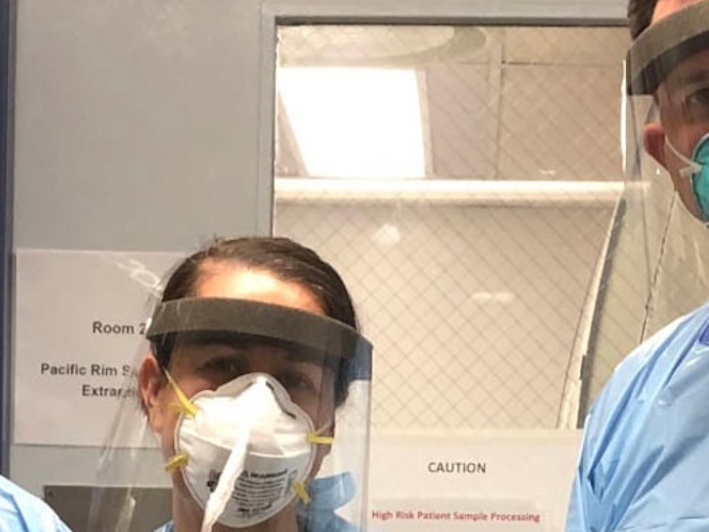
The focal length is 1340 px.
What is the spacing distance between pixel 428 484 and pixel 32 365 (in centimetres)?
67

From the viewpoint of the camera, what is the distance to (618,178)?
7.28ft

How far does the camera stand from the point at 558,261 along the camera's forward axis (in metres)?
2.27

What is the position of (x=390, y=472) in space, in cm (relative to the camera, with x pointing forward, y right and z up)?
(216, 6, -33)

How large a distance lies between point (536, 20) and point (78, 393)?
985mm

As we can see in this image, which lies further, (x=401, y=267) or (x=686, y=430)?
(x=401, y=267)

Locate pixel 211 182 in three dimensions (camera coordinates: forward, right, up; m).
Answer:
(2.23, -0.24, 0.14)

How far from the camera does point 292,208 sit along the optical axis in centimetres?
225

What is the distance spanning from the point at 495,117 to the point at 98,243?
70cm

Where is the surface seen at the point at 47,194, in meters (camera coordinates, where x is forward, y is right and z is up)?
(2.24, -0.51, 0.12)

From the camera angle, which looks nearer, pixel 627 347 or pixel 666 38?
pixel 666 38

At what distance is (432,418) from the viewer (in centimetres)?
221

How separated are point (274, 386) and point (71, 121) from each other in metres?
1.08

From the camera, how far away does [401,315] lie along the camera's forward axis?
2259 millimetres

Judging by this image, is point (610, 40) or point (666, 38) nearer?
point (666, 38)

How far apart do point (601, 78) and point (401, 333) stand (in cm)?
55

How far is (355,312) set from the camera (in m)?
1.52

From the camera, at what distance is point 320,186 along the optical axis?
2274 millimetres

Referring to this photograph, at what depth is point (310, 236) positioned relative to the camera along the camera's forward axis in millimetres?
2264

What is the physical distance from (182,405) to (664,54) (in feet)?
1.95

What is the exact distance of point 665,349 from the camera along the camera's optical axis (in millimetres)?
1509
